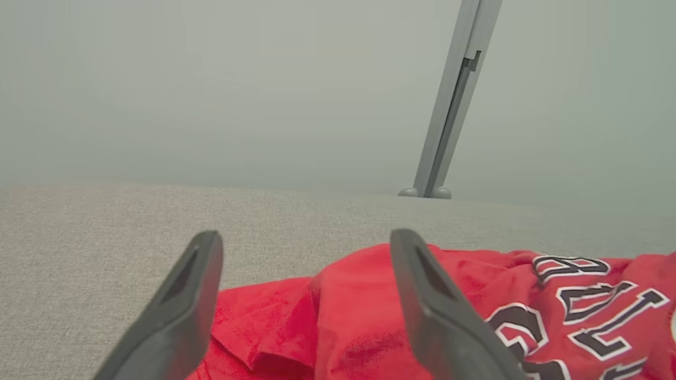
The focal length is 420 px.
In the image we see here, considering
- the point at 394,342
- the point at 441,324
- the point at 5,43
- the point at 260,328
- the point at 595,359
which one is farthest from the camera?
the point at 5,43

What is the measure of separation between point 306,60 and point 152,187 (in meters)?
0.355

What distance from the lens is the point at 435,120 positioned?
79.5 cm

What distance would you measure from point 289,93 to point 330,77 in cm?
7.4

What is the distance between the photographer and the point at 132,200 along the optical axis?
1.419 ft

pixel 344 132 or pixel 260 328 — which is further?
pixel 344 132

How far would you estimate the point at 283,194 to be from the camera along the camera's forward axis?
1.602 ft

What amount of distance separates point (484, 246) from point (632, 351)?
0.648 ft

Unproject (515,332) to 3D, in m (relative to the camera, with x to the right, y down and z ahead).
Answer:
(0.098, 0.080, 0.236)

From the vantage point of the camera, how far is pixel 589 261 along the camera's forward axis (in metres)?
0.292

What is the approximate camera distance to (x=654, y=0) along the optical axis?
74.8 centimetres

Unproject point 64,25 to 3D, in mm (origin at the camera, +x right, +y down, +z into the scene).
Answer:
(-415, -250, 627)

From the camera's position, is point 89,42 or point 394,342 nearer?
point 394,342

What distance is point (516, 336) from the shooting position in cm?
23.4

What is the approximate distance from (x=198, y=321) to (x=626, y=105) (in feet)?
3.176

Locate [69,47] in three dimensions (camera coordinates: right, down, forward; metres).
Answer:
(-0.417, -0.223, 0.643)

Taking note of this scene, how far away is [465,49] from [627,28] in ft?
0.961

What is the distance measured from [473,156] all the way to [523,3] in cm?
27.7

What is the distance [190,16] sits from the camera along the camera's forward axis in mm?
651

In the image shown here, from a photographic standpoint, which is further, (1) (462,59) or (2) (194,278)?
(1) (462,59)

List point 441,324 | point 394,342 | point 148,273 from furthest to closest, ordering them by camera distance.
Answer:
1. point 148,273
2. point 394,342
3. point 441,324

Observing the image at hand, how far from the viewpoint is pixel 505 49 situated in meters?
0.759

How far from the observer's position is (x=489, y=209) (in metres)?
0.523
